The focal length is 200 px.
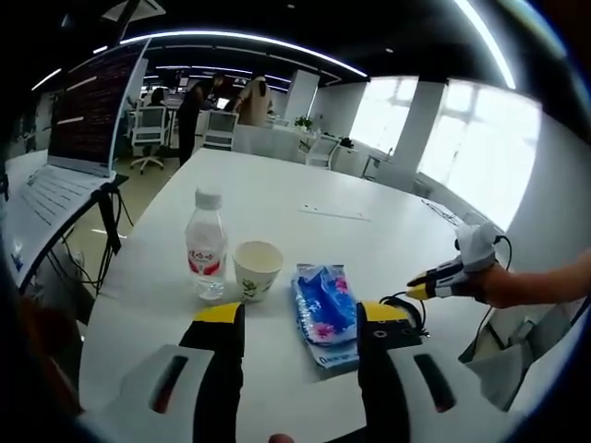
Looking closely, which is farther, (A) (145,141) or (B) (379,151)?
(B) (379,151)

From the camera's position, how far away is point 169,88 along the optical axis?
228.2cm

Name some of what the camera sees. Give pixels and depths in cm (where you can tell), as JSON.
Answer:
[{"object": "blue tissue pack", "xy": [324, 309], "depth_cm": 28.0}, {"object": "paper cup", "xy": [256, 270]}, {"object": "clear water bottle", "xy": [206, 245]}]

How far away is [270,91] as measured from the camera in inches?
90.88

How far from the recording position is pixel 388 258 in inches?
20.46

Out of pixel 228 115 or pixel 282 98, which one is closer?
pixel 228 115

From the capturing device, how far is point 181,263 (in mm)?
304

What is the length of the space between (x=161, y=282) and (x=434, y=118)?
3.504 metres

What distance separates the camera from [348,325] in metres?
0.249

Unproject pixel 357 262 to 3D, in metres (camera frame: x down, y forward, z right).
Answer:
(0.105, 0.468, 0.142)

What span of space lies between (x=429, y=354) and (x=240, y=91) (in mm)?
2910

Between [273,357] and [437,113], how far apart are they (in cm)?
345.2

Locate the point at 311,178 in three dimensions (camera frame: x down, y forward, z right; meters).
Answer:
(-0.211, 0.965, 0.052)

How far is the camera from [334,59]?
3.469 meters

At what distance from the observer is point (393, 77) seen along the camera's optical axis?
119.00 inches

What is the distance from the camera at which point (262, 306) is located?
28.9 cm

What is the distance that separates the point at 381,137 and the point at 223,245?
4044 millimetres

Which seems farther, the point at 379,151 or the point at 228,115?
the point at 379,151
